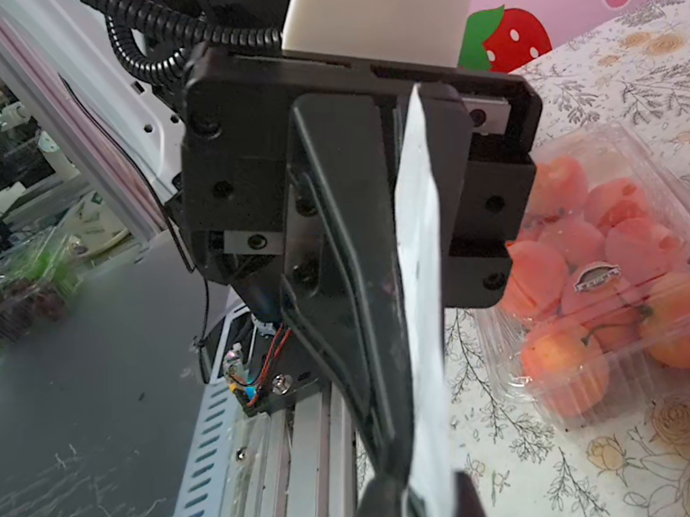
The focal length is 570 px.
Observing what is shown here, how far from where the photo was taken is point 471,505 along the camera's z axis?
8.7cm

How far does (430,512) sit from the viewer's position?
85 millimetres

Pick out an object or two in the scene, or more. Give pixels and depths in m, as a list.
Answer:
- large peach box (603, 280): 0.291 m

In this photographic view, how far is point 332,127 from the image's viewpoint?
0.457 feet

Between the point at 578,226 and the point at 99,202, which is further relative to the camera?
the point at 99,202

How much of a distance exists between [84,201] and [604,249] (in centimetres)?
86.7

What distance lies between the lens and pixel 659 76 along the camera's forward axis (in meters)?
0.49

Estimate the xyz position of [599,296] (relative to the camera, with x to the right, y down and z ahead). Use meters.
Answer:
(0.135, 0.018, 0.288)

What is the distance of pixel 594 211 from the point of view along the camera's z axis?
1.088ft

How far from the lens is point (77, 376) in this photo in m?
0.64

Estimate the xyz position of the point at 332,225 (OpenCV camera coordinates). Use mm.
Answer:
(-2, -7, 126)

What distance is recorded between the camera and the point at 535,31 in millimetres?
688

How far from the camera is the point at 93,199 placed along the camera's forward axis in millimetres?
953

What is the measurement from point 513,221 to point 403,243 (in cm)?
4.4

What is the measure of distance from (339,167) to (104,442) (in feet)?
1.54

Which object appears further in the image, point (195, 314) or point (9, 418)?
point (9, 418)

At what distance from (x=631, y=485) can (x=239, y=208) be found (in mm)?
229

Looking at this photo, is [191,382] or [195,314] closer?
[191,382]
